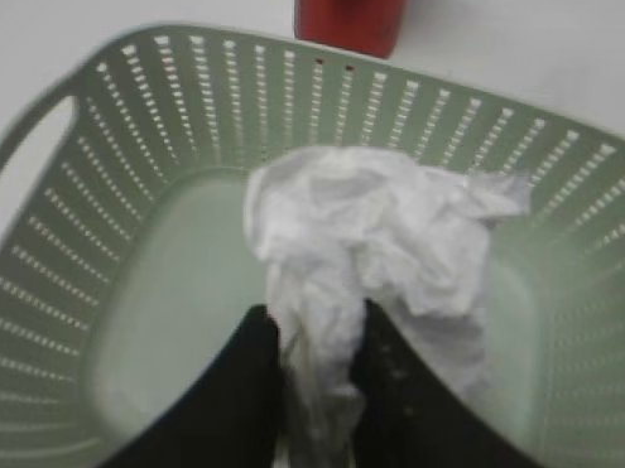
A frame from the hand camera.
<question>Point to the basket.</question>
<answer>18,175</answer>
<question>checking depth order, the spot at 494,64 or the spot at 539,350 nearer the camera?</question>
<answer>I'd say the spot at 539,350.</answer>
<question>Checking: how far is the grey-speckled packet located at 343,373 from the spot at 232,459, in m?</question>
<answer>This photo doesn't show any grey-speckled packet.</answer>
<question>i need the depth for the spot at 186,333
In m, please.</question>
<answer>It's roughly 0.252 m from the lens.</answer>
